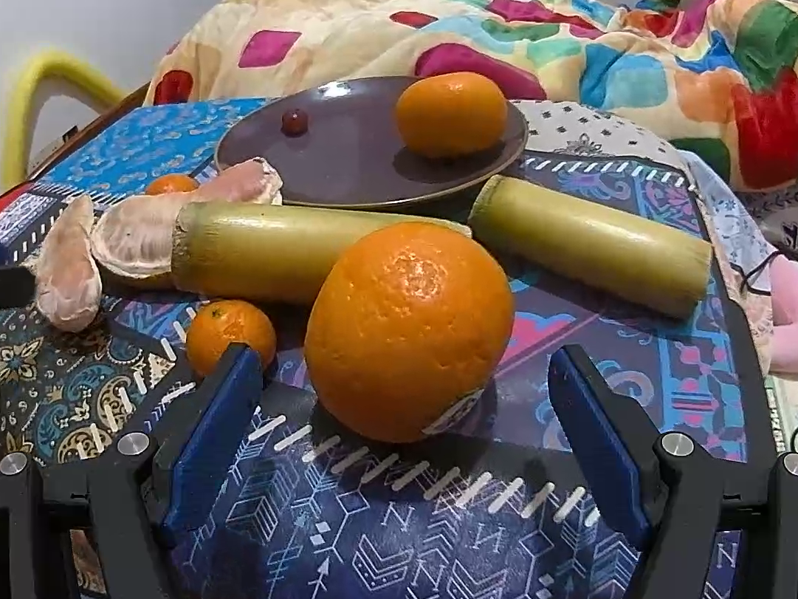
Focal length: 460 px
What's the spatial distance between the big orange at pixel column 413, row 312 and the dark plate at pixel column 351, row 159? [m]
Around 0.186 m.
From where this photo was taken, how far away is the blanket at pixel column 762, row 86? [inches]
Around 18.2 in.
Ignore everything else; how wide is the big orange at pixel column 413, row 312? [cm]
Around 5.0 cm.
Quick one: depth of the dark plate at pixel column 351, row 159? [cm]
Around 28.1 cm.
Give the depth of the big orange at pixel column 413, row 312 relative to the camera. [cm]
Around 11.0 cm.
